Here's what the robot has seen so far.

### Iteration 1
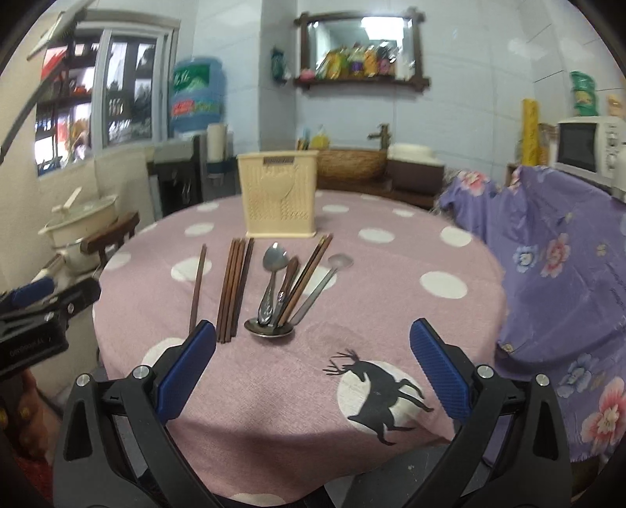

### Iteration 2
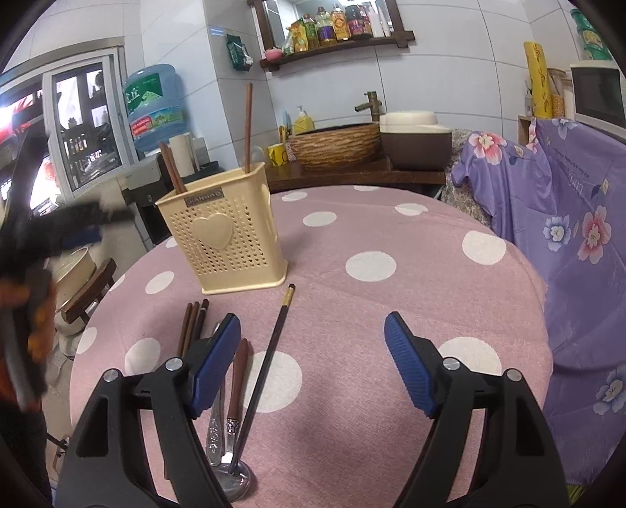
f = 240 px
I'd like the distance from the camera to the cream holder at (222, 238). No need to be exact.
29 centimetres

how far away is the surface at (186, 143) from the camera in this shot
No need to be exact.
75 centimetres

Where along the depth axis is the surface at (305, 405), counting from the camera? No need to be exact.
18 centimetres

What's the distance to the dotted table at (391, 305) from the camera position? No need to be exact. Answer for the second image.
26 centimetres

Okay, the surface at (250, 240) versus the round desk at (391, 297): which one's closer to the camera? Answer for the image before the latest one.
the round desk at (391, 297)

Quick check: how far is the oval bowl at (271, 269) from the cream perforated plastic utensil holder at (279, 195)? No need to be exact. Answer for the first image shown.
15 centimetres

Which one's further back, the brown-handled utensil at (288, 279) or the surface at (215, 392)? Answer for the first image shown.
the brown-handled utensil at (288, 279)

